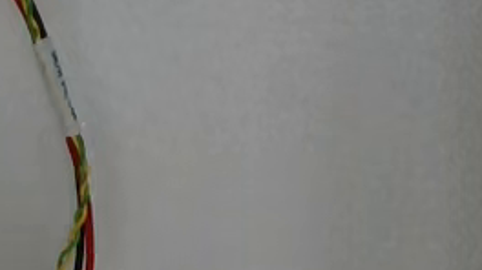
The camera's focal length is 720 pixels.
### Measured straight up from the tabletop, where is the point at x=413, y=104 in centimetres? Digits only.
0.0

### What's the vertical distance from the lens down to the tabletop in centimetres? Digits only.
17.1

